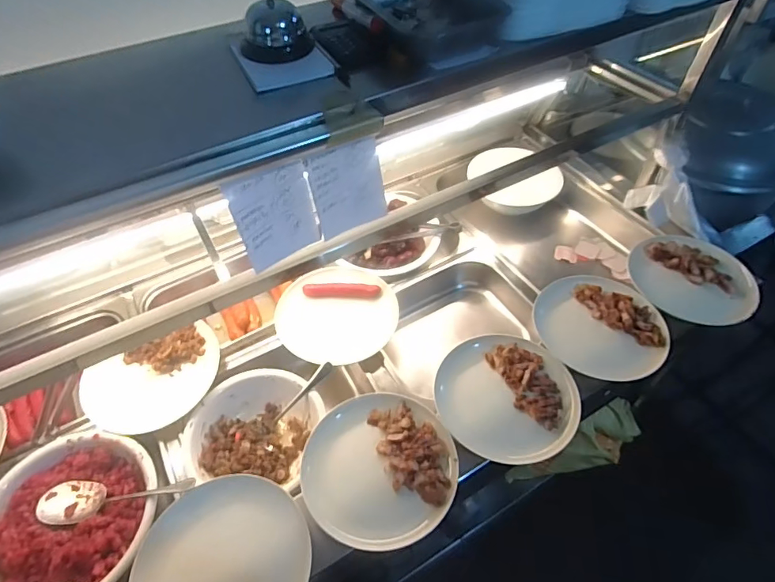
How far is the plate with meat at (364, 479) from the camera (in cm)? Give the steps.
Edge pixels: (299, 471), (459, 471)
True size ≈ 23.3 cm
Size in pixels = 459 - 299 = 160 px
Focal length ≈ 470 px
Depth = focal length · true size / size in pixels = 470 · 23.3 / 160 = 68.4 cm
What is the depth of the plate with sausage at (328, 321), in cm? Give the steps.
Edge pixels: (273, 316), (399, 315)
True size ≈ 23.7 cm
Size in pixels = √((399 - 273)² + (316 - 315)²) = 126 px
Depth = focal length · true size / size in pixels = 470 · 23.7 / 126 = 88.4 cm
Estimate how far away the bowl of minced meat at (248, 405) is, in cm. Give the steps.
Edge pixels: (190, 415), (324, 415)
True size ≈ 22.1 cm
Size in pixels = 324 - 190 = 134 px
Depth = focal length · true size / size in pixels = 470 · 22.1 / 134 = 77.5 cm
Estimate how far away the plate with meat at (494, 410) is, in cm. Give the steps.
Edge pixels: (434, 400), (581, 400)
True size ≈ 24.1 cm
Size in pixels = 581 - 434 = 147 px
Depth = focal length · true size / size in pixels = 470 · 24.1 / 147 = 77.1 cm
